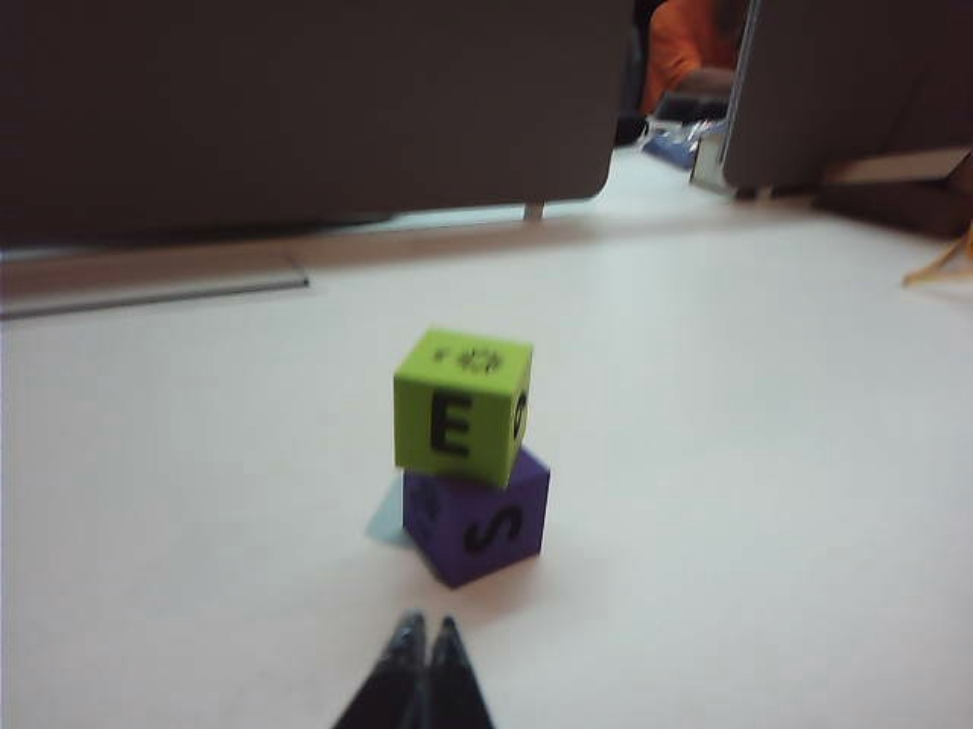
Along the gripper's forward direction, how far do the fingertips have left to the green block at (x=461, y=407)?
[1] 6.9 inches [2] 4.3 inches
[1] 6.9 inches
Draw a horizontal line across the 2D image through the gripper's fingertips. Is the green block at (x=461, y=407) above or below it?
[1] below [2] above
[2] above
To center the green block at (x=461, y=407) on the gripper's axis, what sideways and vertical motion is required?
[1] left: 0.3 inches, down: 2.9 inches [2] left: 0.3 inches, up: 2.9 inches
[1] left: 0.3 inches, down: 2.9 inches
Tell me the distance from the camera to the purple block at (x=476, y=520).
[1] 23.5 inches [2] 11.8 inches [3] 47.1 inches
[2] 11.8 inches
